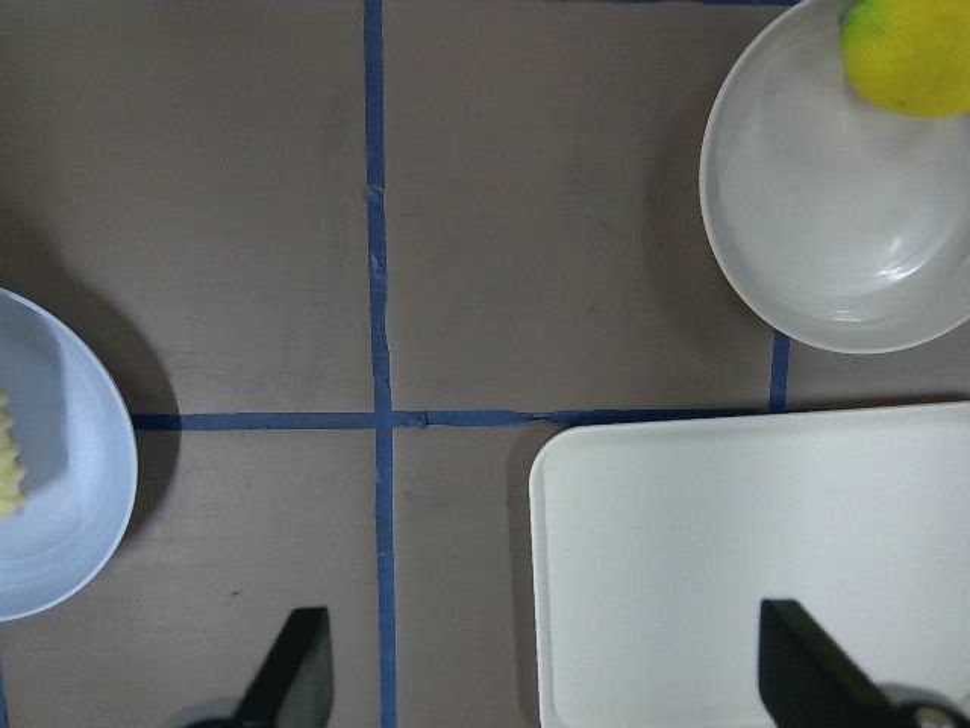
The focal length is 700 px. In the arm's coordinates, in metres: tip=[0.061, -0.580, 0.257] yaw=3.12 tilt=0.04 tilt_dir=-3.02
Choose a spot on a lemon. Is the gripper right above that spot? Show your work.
Lemon: pixel (904, 46)
Going straight down, the gripper lands at: (493, 414)
Error right in the picture ≈ 0.203 m
Error up in the picture ≈ 0.188 m
Picture right, in the arm's axes = (cos(yaw), sin(yaw)) = (cos(3.12), sin(3.12)) = (-1.000, 0.022)
Picture up, in the arm's axes = (-sin(yaw), cos(yaw)) = (-0.022, -1.000)
Move = error right * picture right + error up * picture up = 0.203 * (-1.000, 0.022) + 0.188 * (-0.022, -1.000) = (-0.207, -0.184) m
Target = tip + move = (0.061, -0.580) + (-0.207, -0.184) = (-0.146, -0.764) m
Length of the move = sqrt((-0.207)^2 + (-0.184)^2) = 0.277 m
Lined up (within 0.02 m)? 0.277 >= 0.02, so no
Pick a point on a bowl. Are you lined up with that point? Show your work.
Bowl: pixel (71, 423)
Going straight down, the gripper lands at: (493, 414)
Error right in the picture ≈ -0.246 m
Error up in the picture ≈ 0.003 m
Picture right, in the arm's axes = (cos(yaw), sin(yaw)) = (cos(3.12), sin(3.12)) = (-1.000, 0.022)
Picture up, in the arm's axes = (-sin(yaw), cos(yaw)) = (-0.022, -1.000)
Move = error right * picture right + error up * picture up = -0.246 * (-1.000, 0.022) + 0.003 * (-0.022, -1.000) = (0.246, -0.008) m
Target = tip + move = (0.061, -0.580) + (0.246, -0.008) = (0.307, -0.588) m
Length of the move = sqrt(0.246^2 + (-0.008)^2) = 0.246 m
Lined up (within 0.02 m)? 0.246 >= 0.02, so no
